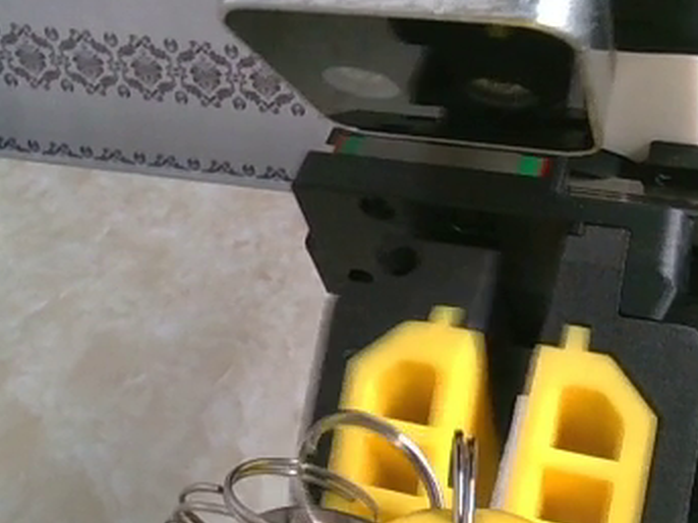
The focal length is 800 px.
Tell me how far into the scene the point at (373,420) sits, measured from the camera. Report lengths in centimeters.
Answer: 12.5 centimeters
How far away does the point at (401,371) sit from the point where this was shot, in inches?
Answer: 5.1 inches
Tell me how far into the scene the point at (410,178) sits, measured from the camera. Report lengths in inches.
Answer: 5.5 inches
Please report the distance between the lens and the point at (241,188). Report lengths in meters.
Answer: 0.778 meters
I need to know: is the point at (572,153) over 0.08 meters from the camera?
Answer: Yes
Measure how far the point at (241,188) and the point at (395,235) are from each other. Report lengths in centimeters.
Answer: 64.6 centimeters
